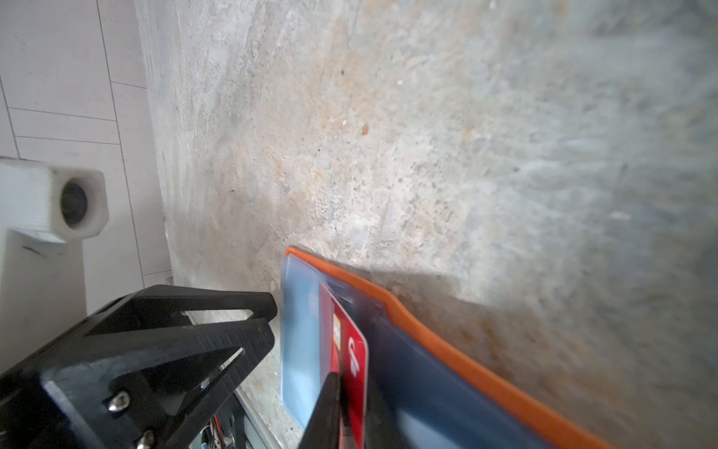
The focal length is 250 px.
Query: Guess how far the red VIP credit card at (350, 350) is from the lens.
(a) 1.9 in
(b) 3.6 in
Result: (b) 3.6 in
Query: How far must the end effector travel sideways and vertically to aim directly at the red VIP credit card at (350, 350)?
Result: Right: 0.1 in, then up: 0.5 in
